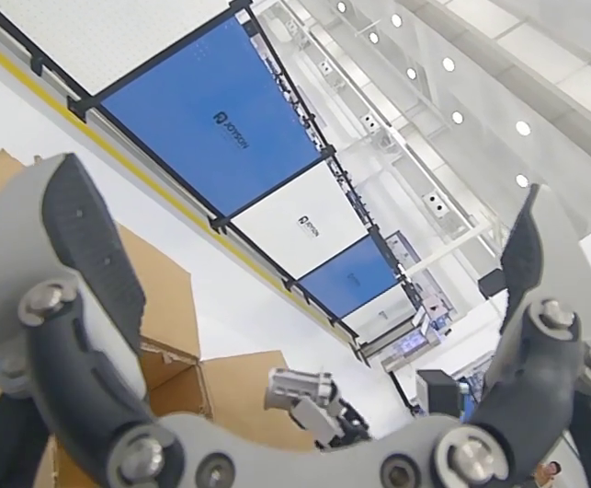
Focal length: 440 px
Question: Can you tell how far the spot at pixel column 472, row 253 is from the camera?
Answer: Approximately 25.2 ft

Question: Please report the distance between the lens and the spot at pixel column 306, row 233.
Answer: Approximately 13.9 ft

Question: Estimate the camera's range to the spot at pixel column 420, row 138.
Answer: Approximately 26.1 ft

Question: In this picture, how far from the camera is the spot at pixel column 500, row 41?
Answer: Approximately 19.3 ft

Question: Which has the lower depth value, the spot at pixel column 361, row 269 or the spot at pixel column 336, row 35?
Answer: The spot at pixel column 361, row 269

